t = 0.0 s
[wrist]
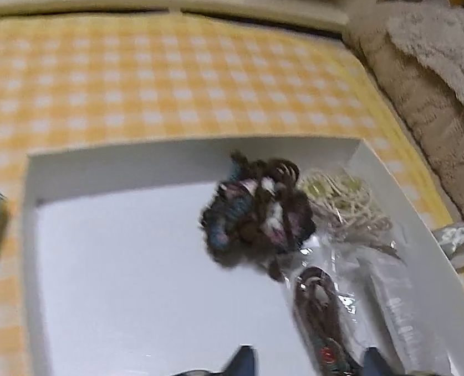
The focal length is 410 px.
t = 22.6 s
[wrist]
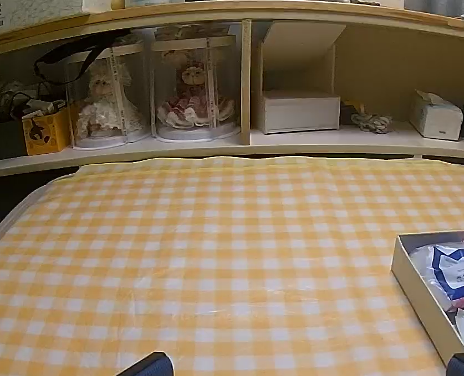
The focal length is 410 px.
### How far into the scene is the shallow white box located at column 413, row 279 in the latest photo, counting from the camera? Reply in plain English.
41.3 cm from the camera.

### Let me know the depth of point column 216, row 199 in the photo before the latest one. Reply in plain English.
Somewhere near 32.2 cm.

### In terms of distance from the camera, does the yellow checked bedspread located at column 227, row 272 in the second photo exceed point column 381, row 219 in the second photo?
No.

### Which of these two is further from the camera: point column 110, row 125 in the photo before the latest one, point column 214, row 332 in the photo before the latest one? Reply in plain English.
Point column 110, row 125 in the photo before the latest one, I'd say.

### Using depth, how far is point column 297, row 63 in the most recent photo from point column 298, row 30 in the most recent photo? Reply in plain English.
I get 13.0 cm.

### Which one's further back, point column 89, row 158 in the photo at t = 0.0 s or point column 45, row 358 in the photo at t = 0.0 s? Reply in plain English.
It would be point column 89, row 158 in the photo at t = 0.0 s.

